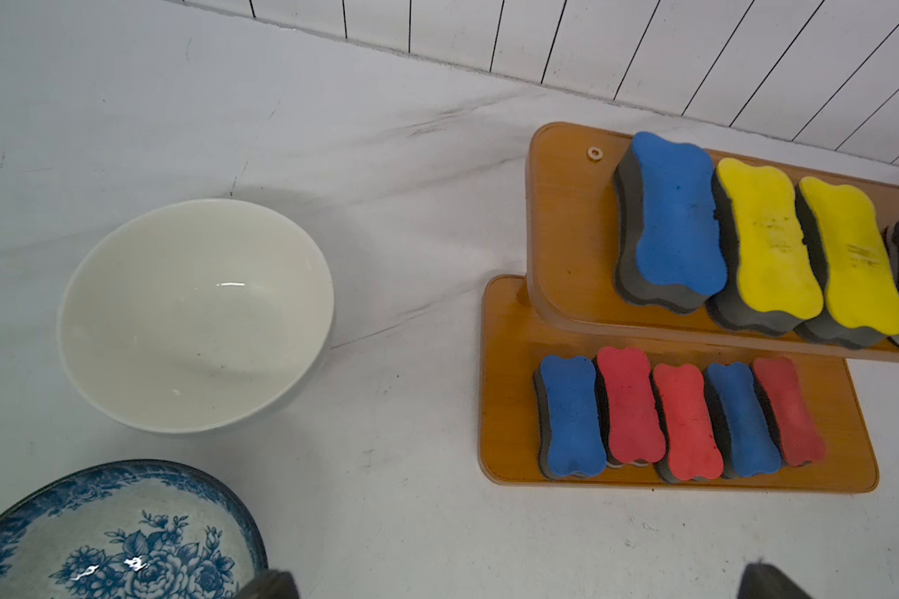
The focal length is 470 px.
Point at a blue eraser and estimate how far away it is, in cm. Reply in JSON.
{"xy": [672, 221], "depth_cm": 17.9}
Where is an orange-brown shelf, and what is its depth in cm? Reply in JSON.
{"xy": [565, 242], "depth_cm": 19.0}
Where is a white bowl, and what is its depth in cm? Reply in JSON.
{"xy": [198, 314], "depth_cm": 27.9}
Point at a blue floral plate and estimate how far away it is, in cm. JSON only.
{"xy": [82, 595], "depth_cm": 21.1}
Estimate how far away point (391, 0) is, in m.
0.389
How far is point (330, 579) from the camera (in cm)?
24.7
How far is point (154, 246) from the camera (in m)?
0.246
